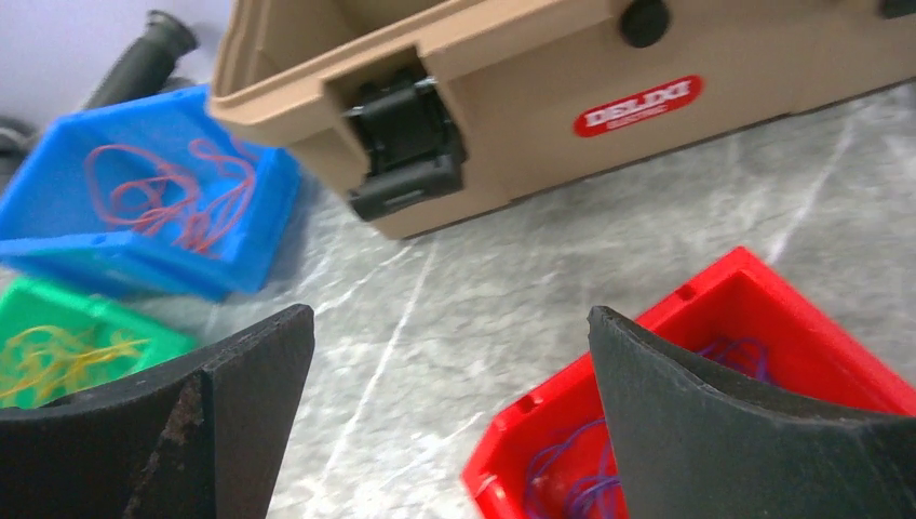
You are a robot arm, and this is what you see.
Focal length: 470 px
Looking at the gripper, is the blue bin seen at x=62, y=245 off to its left or its right?
Left, judging by the image.
distance camera the blue bin
(in centimetres)
Looks like 34.5cm.
